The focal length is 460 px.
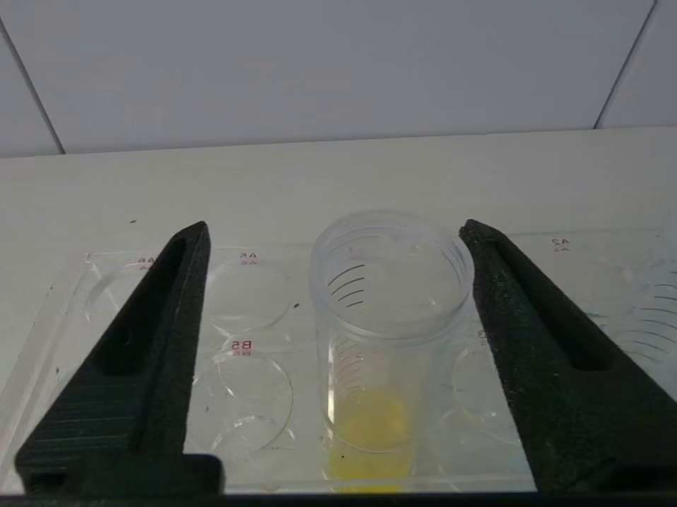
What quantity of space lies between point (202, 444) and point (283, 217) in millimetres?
144

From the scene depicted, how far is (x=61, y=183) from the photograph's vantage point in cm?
30.3

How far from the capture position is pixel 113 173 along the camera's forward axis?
1.021 ft

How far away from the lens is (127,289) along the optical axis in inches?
9.71

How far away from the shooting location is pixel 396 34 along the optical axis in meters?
0.287

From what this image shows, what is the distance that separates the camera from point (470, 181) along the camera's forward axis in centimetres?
31.2

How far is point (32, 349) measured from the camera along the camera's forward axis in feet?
0.713

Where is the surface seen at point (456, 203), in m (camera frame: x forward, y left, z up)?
(0.297, -0.075, 0.032)

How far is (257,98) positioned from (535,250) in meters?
0.203

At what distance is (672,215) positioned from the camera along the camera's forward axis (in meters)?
0.294

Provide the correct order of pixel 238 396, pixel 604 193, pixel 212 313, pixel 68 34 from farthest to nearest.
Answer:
pixel 604 193 → pixel 68 34 → pixel 212 313 → pixel 238 396

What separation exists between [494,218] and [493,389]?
11.6cm

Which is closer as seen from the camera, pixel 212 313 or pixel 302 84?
pixel 212 313

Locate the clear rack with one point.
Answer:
[66,331]

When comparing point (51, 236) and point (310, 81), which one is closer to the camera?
point (51, 236)

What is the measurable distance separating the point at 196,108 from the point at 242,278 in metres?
0.138

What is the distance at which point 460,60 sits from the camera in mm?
304

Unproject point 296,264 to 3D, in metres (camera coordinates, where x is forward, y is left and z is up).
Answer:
(0.259, 0.024, -0.006)
